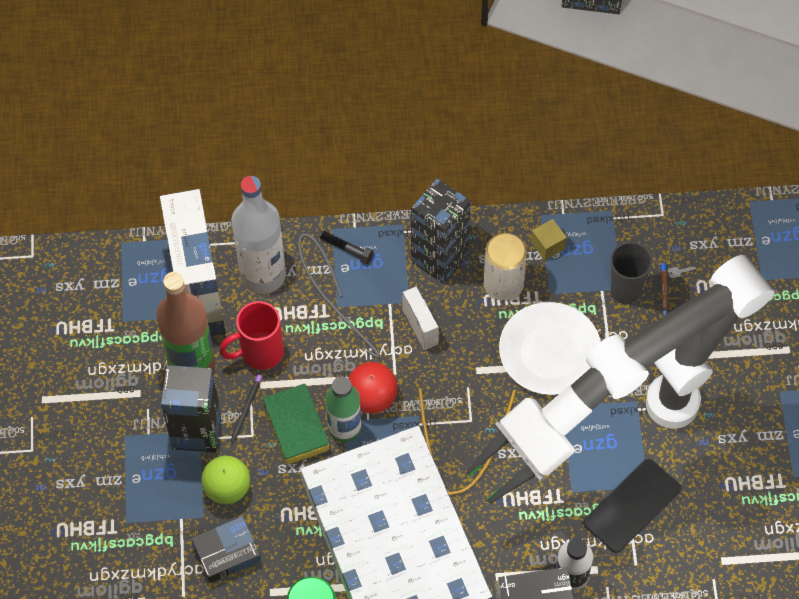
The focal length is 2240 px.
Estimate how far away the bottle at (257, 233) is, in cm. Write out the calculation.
Physical size ≈ 7.3 cm
Opposite edges: (234, 237), (280, 231)
Apparent size = √((280 − 234)² + (237 − 231)²) = 46 px
Depth = focal length × physical size / apparent size = 2240 × 7.3 / 46 = 355.5 cm
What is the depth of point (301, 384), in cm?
359.1
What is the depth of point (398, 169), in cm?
474.1
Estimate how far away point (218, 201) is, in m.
4.710
